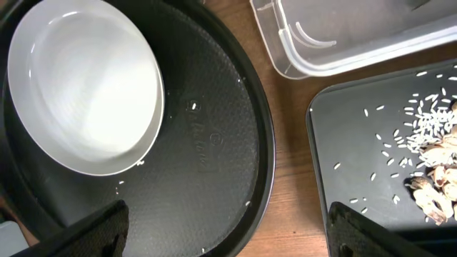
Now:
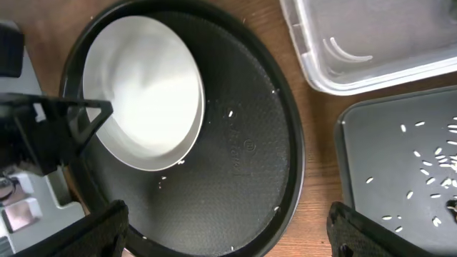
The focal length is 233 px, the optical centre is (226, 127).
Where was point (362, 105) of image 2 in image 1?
[328, 91]
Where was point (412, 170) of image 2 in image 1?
[374, 153]
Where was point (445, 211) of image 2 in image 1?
[402, 189]
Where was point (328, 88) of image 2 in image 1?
[306, 68]
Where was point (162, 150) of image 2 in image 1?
[118, 152]
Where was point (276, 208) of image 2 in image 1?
[247, 202]
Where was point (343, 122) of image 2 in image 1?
[311, 109]
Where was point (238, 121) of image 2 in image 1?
[202, 114]
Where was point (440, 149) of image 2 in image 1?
[398, 131]
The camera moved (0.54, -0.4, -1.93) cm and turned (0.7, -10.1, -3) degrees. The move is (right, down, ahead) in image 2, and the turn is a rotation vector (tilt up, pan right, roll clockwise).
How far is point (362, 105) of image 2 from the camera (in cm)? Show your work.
In image 1: (328, 91)
Lens distortion: small
Corrected for the turn = (328, 91) rotated by (-0.7, 10.1, 3) degrees = (383, 97)
Parallax in x = 383 - 362 = 21 px
Pixels from centre = 383 - 226 = 157 px
Depth = (focal length · move right - pixels from centre · move ahead) / parallax = (233 · 0.54 - 157 · (-1.93)) / 21 = (125.82 - (-303.01)) / 21 = 428.83 / 21 = 20.4 cm
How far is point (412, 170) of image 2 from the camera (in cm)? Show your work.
In image 1: (374, 153)
Lens distortion: small
Corrected for the turn = (374, 153) rotated by (-0.7, 10.1, 3) degrees = (438, 170)
Parallax in x = 438 - 412 = 26 px
Pixels from centre = 438 - 226 = 212 px
Depth = (focal length · move right - pixels from centre · move ahead) / parallax = (233 · 0.54 - 212 · (-1.93)) / 26 = (125.82 - (-409.16)) / 26 = 534.98 / 26 = 20.6 cm
